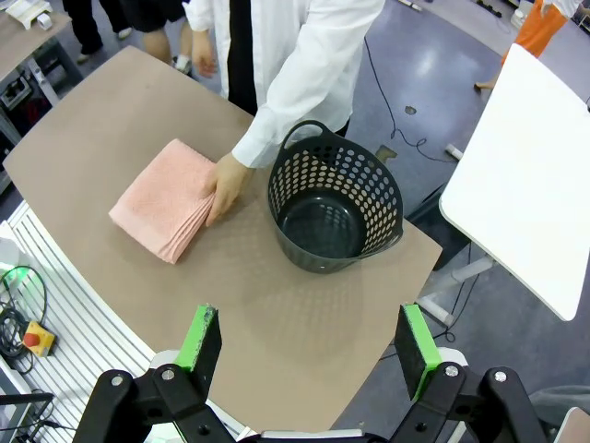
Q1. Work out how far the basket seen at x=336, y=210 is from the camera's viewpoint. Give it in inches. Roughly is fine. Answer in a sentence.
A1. From the lens, the basket seen at x=336, y=210 is about 31in away.

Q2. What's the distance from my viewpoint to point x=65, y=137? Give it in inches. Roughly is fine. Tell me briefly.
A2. In this image, the depth of point x=65, y=137 is roughly 31in.

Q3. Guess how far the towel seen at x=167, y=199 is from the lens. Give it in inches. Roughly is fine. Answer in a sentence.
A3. Looking through the camera, the towel seen at x=167, y=199 is about 27in away.

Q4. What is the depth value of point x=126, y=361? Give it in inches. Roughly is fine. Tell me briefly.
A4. The z-distance from the camera to point x=126, y=361 is 29in.

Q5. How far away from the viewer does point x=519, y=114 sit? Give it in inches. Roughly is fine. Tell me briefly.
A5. The camera sees point x=519, y=114 at a depth of 39in.

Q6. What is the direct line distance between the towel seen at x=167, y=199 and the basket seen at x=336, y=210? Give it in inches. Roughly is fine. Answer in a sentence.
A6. In the real scene, the towel seen at x=167, y=199 and the basket seen at x=336, y=210 are separated by 15in, point to point.

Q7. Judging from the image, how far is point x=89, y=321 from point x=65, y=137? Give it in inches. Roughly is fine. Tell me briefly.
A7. Point x=65, y=137 lies at a distance from point x=89, y=321 of about 21in.

